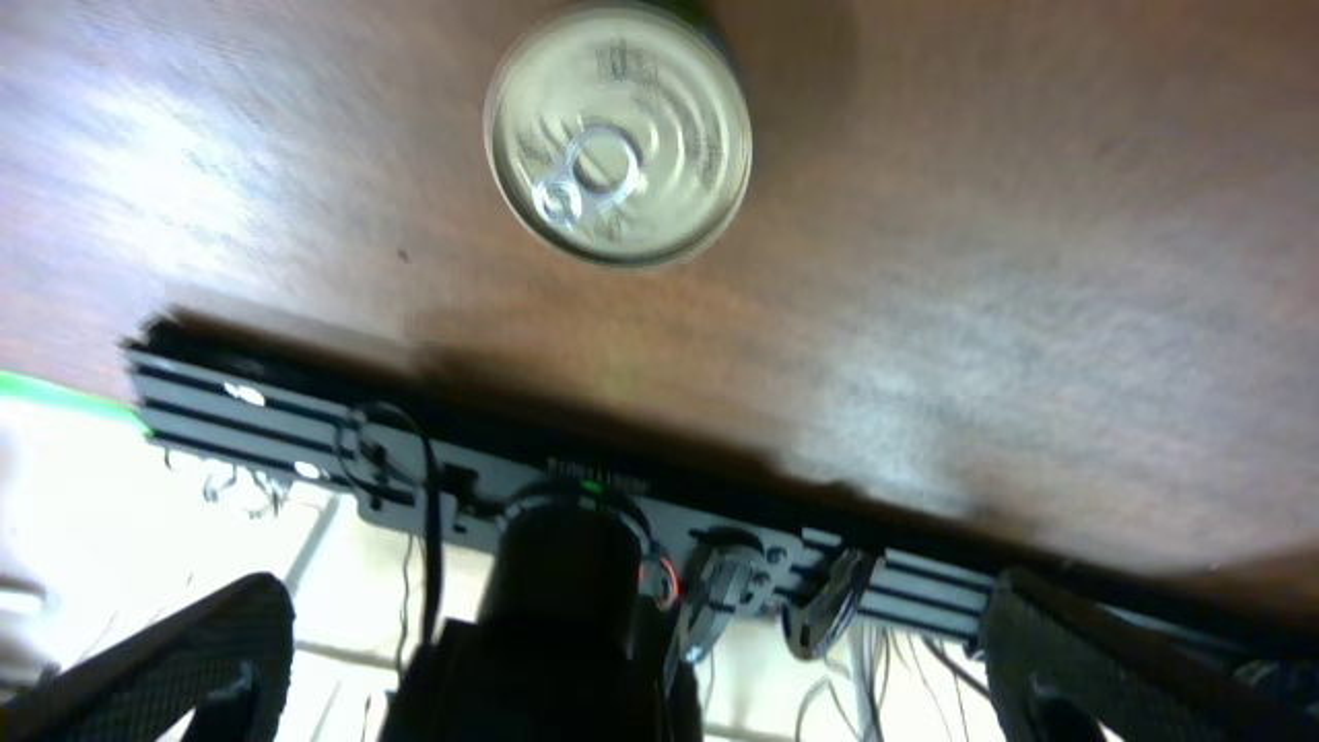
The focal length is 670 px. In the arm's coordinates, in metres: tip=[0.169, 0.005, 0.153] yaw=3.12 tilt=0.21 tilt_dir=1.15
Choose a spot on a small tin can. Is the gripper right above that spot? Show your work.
Small tin can: pixel (615, 104)
Going straight down, the gripper lands at: (696, 219)
Gap right in the image ≈ -0.024 m
Gap up in the image ≈ 0.033 m
Image right, in the arm's axes = (cos(yaw), sin(yaw)) = (cos(3.12), sin(3.12)) = (-1.000, 0.022)
Image up, in the arm's axes = (-sin(yaw), cos(yaw)) = (-0.022, -1.000)
Move = gap right × image right + gap up × image up = -0.024 × (-1.000, 0.022) + 0.033 × (-0.022, -1.000) = (0.023, -0.034) m
New position = tip + move = (0.169, 0.005) + (0.023, -0.034) = (0.192, -0.029) m
Length of the move = √(0.023² + (-0.034)²) = 0.041 m
Lined up (within 0.02 m)? 0.041 ≥ 0.02, so no
